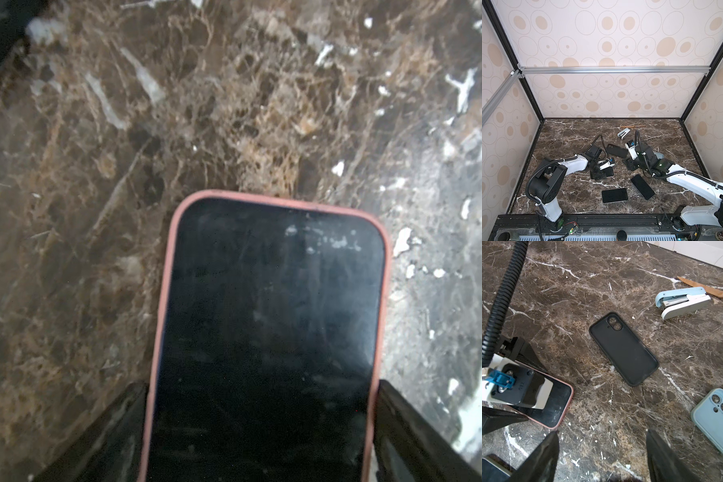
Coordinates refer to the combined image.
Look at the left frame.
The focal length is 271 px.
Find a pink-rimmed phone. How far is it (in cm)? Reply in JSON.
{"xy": [273, 292], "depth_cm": 9.2}
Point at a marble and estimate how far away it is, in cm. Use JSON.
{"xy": [43, 250], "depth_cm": 9.9}
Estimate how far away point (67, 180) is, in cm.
9.9
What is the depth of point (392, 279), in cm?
9.8
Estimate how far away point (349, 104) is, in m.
0.099
